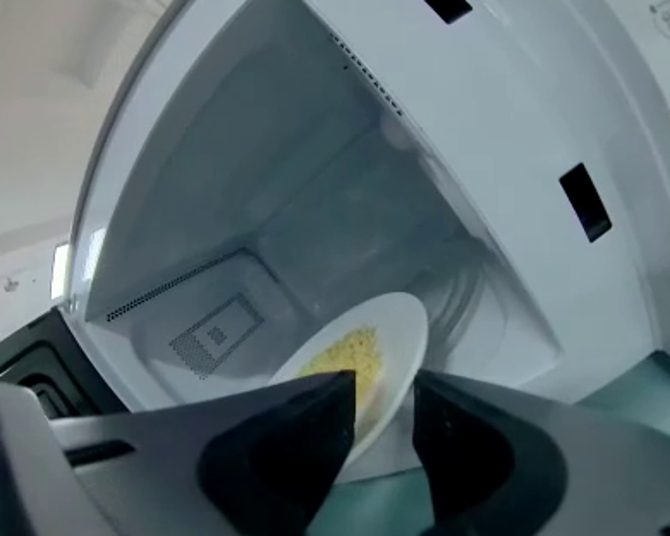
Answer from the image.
Find the distance between point (303, 298) and the camera.
Answer:
It's 0.427 m away.
At what distance from the camera does point (593, 268) appear?
Answer:
I'd estimate 0.059 m.
Where along the depth axis is point (165, 328), counting from the camera?
Answer:
Maybe 0.265 m.
Give the depth of point (426, 115) relative to the camera.
Answer:
About 0.063 m from the camera.
So how far is point (426, 115) from point (165, 328)?
Answer:
roughly 0.312 m
